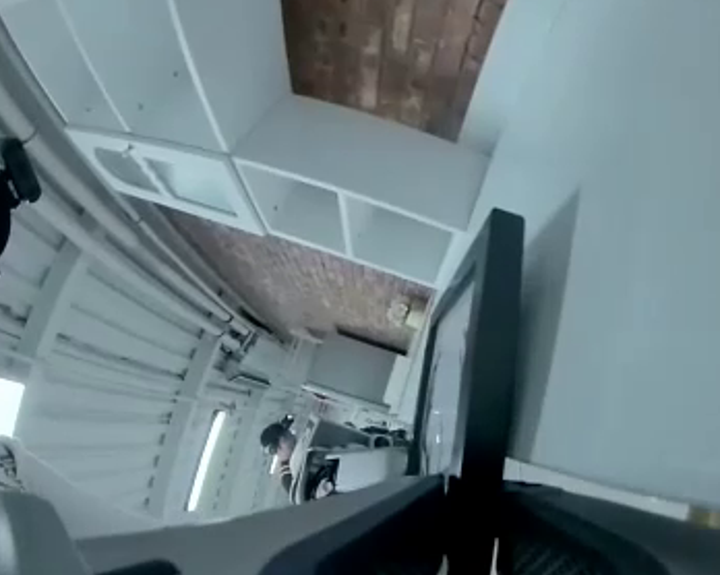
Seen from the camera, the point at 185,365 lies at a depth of 330 centimeters.
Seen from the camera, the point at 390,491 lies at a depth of 9 centimeters.
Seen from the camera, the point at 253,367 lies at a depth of 420 centimeters.
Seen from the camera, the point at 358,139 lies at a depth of 66 centimeters.
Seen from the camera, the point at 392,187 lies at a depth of 61 centimeters.
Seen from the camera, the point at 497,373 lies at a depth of 9 centimeters.
